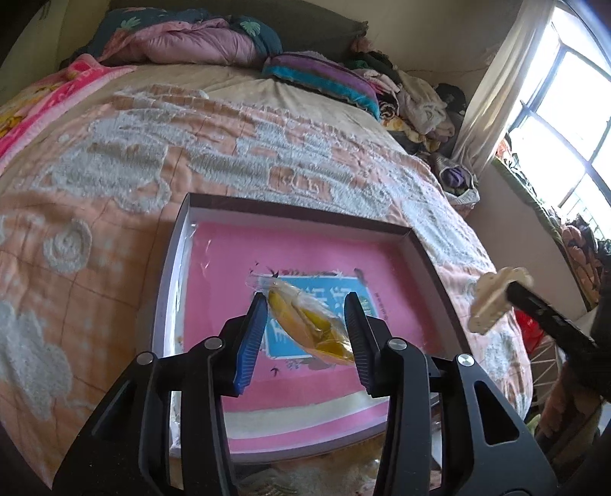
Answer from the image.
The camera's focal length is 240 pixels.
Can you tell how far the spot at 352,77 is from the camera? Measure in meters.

0.919m

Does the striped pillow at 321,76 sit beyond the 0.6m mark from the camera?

Yes

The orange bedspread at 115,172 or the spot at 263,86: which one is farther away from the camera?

The spot at 263,86

